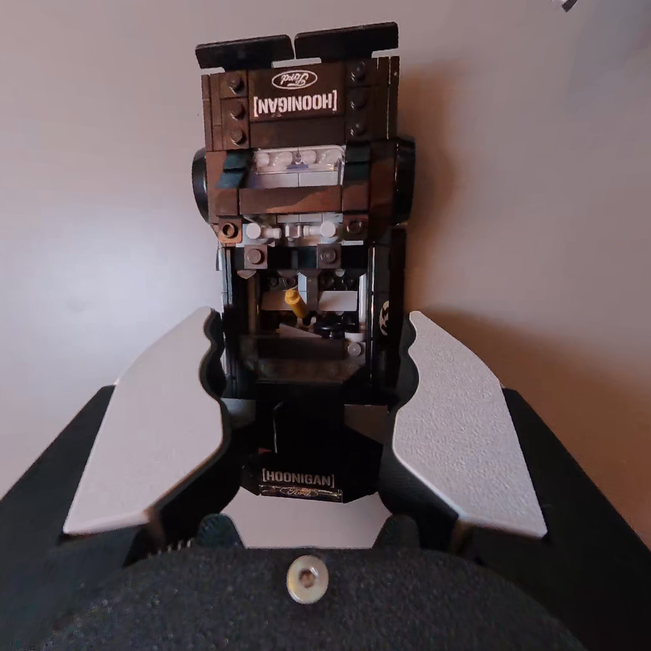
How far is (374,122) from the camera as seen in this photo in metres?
0.11

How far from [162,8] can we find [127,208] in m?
0.08

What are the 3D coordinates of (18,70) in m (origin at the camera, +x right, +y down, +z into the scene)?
(-0.135, -0.112, 0.154)

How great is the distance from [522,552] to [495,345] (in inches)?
3.96

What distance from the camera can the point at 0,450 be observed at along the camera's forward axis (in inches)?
7.12

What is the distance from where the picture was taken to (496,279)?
14.2 centimetres

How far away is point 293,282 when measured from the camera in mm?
132

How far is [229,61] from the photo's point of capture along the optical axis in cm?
11.6

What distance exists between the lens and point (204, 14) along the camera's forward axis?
0.14 metres

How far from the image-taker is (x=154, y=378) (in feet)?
0.29

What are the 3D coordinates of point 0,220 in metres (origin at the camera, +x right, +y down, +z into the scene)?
(-0.155, -0.050, 0.164)

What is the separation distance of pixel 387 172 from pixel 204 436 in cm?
9.5

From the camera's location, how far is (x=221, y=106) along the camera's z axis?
4.63 inches

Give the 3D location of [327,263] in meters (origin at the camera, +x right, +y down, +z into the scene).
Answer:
(0.001, -0.021, 0.120)

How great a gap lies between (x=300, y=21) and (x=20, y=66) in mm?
125

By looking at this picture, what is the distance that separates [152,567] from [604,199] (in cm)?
17.3

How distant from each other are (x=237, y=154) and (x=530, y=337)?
0.426 ft

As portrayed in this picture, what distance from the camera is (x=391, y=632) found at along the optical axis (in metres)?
0.04
